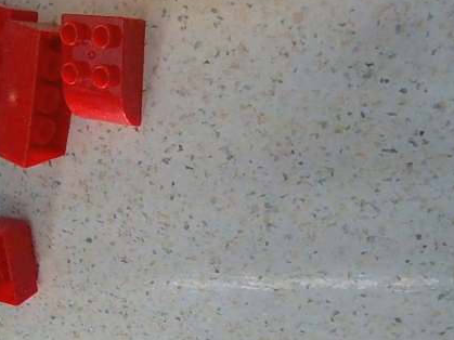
object width the red lego @ (101, 46) = 35 mm.
the red lego @ (101, 46) camera range = 174 mm.
